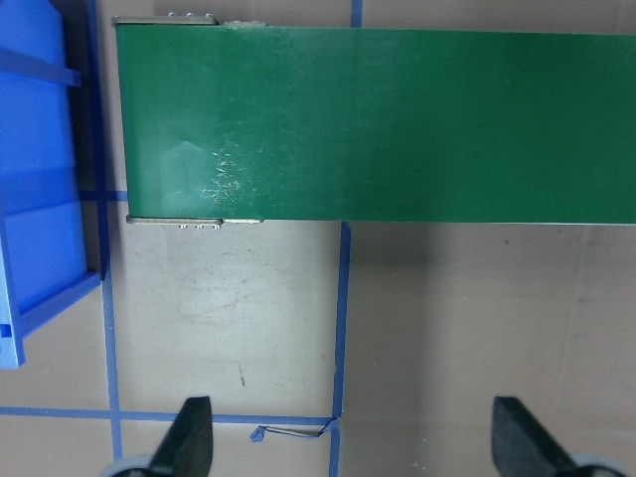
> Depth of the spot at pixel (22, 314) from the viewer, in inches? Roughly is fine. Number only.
14
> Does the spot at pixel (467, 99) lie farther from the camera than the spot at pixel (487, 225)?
no
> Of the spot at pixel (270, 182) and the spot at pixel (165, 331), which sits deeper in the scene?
spot at pixel (165, 331)
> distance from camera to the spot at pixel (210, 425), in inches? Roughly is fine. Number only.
6
